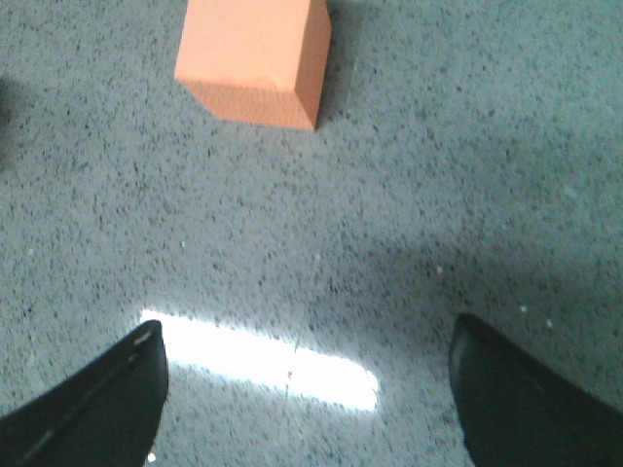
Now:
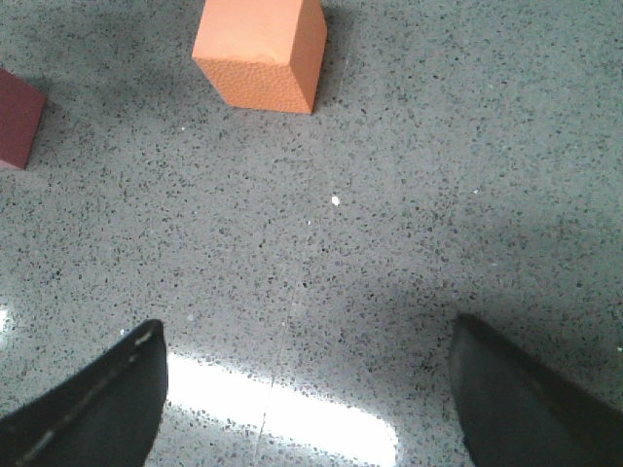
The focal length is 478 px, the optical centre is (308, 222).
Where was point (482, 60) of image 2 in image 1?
[514, 71]
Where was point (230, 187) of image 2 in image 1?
[222, 215]
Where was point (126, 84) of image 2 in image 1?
[93, 87]
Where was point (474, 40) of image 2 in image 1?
[505, 45]
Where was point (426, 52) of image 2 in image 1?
[449, 58]
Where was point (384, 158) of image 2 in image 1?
[400, 184]
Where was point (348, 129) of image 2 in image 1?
[357, 150]
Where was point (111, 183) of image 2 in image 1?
[83, 207]
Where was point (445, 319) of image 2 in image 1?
hidden
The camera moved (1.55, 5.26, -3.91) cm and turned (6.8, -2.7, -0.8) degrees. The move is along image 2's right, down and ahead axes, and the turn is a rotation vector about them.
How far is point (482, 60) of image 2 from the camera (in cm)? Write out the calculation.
In image 1: (514, 71)
Lens distortion: small
Without the rotation = (514, 71) rotated by (-6.8, 2.7, 0.8) degrees = (536, 132)
Parallax in y = 132 - 60 = 72 px
Pixels from centre = 132 - 222 = -90 px
Depth = (focal length · move down - pixels from centre · move ahead) / parallax = (478 · 5.26 - (-90) · (-3.91)) / 72 = (2514.28 - 351.9) / 72 = 2162.38 / 72 = 30.0 cm
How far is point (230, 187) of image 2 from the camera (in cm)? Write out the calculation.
In image 1: (222, 215)
Lens distortion: small
Without the rotation = (222, 215) rotated by (-6.8, 2.7, 0.8) degrees = (244, 271)
Parallax in y = 271 - 187 = 84 px
Pixels from centre = 271 - 222 = 49 px
Depth = (focal length · move down - pixels from centre · move ahead) / parallax = (478 · 5.26 - 49 · (-3.91)) / 84 = (2514.28 - (-191.59)) / 84 = 2705.87 / 84 = 32.2 cm
